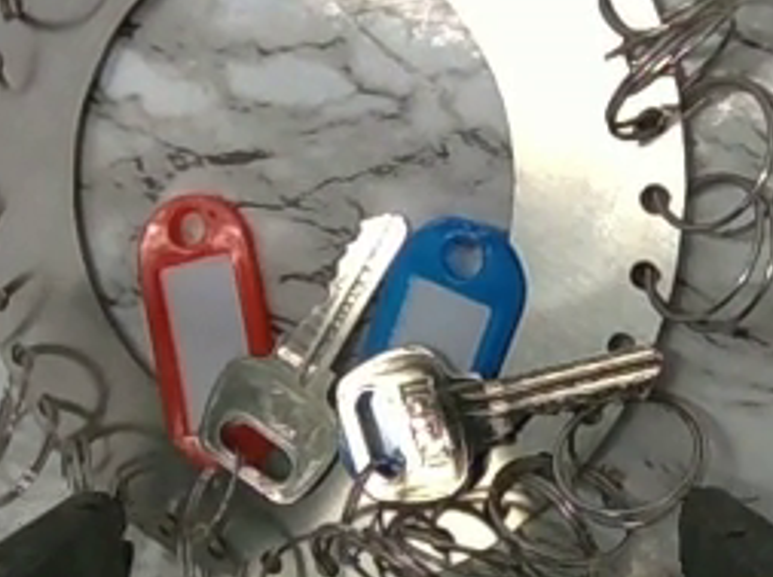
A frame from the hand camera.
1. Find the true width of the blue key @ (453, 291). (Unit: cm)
2.3 cm or so.
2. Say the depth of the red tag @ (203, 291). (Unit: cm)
21.3 cm, roughly.
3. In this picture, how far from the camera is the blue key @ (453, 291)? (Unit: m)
0.192 m, roughly.
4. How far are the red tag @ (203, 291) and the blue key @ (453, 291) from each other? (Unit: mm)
That's roughly 49 mm.
